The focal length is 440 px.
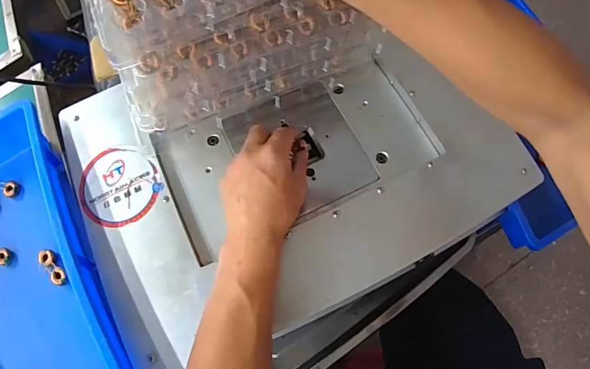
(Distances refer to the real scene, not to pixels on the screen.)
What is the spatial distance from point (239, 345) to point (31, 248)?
0.303 meters

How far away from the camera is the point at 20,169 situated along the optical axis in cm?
49.1

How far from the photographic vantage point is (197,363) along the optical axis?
35.0cm

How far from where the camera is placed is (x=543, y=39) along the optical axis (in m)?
0.233

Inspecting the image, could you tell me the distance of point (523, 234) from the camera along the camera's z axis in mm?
532

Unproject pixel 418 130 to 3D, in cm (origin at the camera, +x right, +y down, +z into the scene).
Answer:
(14.6, -6.3, 49.7)

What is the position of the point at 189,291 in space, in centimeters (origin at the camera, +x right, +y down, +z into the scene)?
(-10.4, 10.8, 41.5)

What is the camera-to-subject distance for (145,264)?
0.421 metres

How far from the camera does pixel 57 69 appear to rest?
1407mm

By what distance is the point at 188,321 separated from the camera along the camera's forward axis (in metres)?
0.403

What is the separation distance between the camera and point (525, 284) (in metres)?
1.140

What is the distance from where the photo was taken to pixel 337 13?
0.418 meters

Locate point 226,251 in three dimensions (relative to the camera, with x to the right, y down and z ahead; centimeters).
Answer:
(-6.2, 6.2, 39.0)
